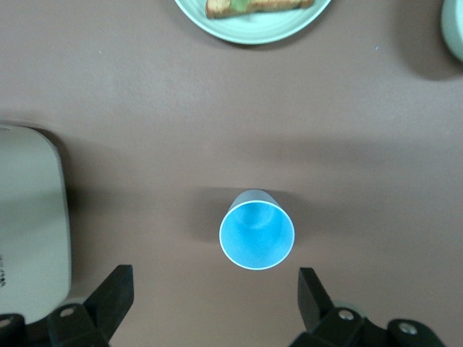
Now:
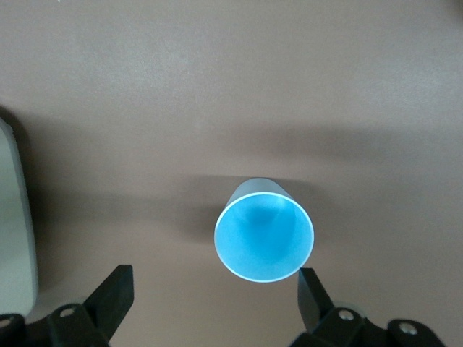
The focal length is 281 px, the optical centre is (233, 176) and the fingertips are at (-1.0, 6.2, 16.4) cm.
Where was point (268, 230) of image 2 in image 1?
[261, 231]
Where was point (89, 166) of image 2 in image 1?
[117, 178]
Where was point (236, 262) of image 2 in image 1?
[237, 255]
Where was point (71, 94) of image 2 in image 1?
[105, 122]
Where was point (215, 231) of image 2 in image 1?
[220, 231]
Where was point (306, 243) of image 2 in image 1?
[289, 241]
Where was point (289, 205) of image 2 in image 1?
[277, 212]
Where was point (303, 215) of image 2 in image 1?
[287, 220]
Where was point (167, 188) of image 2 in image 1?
[180, 197]
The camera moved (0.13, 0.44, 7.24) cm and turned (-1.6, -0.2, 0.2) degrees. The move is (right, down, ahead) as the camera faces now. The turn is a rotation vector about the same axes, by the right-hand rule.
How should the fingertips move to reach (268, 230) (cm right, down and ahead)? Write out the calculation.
Same point in image 1: (261, 231)
Lens distortion: small
Corrected for the turn = (261, 231) rotated by (1.6, 0.2, -0.2) degrees = (262, 223)
Parallax in y = 223 - 230 = -7 px, too small to triangulate
Depth by eye ≈ 29.1 cm
Right of the camera = (x - centre x) * depth / focal length = (268 - 233) * 29.1 / 281 = 3.6 cm
Down from the camera = (y - centre y) * depth / focal length = (230 - 176) * 29.1 / 281 = 5.6 cm
Offset = (right, down, depth) - fingertips = (3.6, 5.6, 29.1) - (-1.0, 6.2, 16.4) = (4.6, -0.6, 12.7) cm
If I closed now, would that point be between the fingertips? no
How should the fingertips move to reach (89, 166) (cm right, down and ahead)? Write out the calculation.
Same point in image 1: (117, 178)
Lens distortion: small
Corrected for the turn = (117, 178) rotated by (1.6, 0.2, -0.2) degrees = (118, 171)
Parallax in x = 118 - 89 = 29 px
Pixels from centre = 118 - 233 = -115 px
Depth = (focal length * move right - pixels from centre * move ahead) / parallax = (281 * 0.13 - (-115) * 7.24) / 29 = (36.53 - (-832.6)) / 29 = 869.13 / 29 = 30.0 cm
Right of the camera = (x - centre x) * depth / focal length = (89 - 233) * 30.0 / 281 = -15.4 cm
Down from the camera = (y - centre y) * depth / focal length = (166 - 176) * 30.0 / 281 = -1.1 cm
Offset = (right, down, depth) - fingertips = (-15.4, -1.1, 30.0) - (-1.0, 6.2, 16.4) = (-14.4, -7.3, 13.6) cm
If I closed now, would that point be between the fingertips? no
